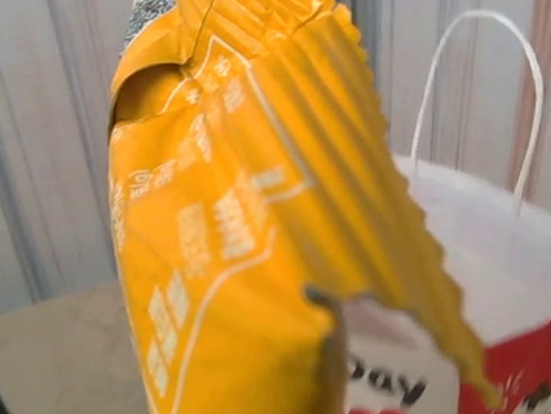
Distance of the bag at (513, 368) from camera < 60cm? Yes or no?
Yes

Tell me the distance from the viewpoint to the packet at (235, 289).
~5.8cm

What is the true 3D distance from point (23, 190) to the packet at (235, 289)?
~74.9cm

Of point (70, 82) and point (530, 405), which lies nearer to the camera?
Point (530, 405)

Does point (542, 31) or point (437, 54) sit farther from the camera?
Point (437, 54)

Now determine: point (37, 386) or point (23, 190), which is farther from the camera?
Point (23, 190)

